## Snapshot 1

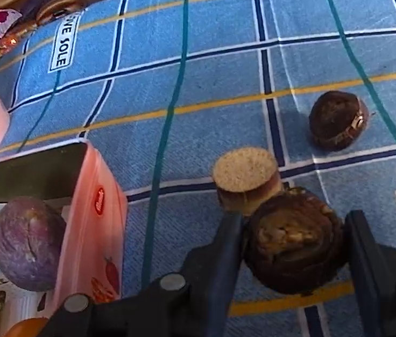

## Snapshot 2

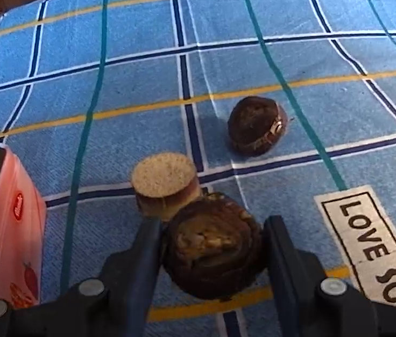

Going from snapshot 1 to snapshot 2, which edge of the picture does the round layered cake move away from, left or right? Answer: right
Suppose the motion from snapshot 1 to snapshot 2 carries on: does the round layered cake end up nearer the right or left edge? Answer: left
